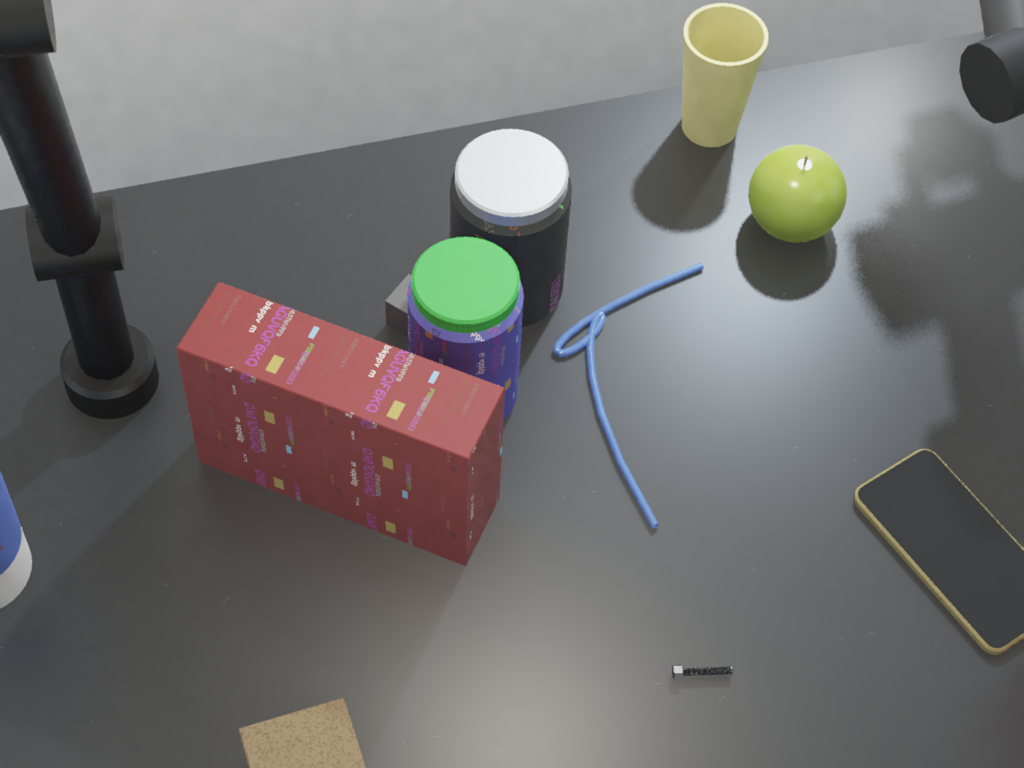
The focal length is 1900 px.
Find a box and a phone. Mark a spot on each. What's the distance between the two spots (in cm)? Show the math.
Box: at (343, 422), depth ~ 126.5 cm
Phone: at (951, 546), depth ~ 137.4 cm
Difference in the image plane ~ 44.0 cm
Depth difference = 137.4 - 126.5 = 10.9 cm
Total distance = sqrt(difference in the image plane**2 + depth difference**2) = sqrt(44.0**2 + 10.9**2) = 45.3 cm
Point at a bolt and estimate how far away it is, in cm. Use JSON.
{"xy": [699, 671], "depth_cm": 131.5}
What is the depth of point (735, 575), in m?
1.364
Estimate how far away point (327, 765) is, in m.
1.225
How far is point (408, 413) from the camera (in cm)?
125.4
